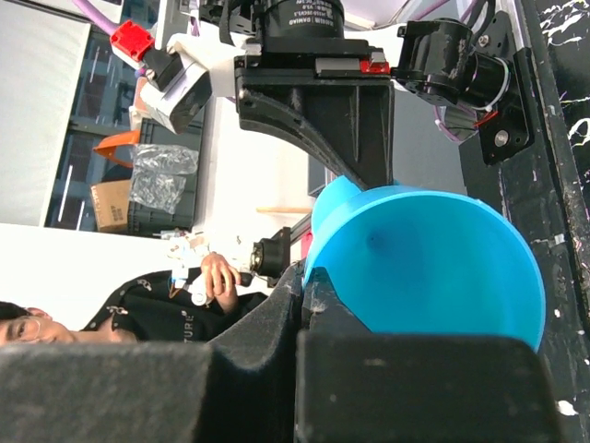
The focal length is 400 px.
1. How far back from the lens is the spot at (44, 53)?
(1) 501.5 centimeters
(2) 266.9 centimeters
2
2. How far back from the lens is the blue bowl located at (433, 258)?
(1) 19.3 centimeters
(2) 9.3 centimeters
1
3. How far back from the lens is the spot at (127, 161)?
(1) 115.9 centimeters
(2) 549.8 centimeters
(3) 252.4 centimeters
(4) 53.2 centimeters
3
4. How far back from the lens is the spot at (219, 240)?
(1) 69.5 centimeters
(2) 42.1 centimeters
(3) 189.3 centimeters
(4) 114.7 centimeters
4
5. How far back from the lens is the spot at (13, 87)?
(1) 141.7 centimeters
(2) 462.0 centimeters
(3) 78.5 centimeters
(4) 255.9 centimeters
4
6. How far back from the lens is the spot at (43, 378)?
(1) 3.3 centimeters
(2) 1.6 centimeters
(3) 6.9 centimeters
1
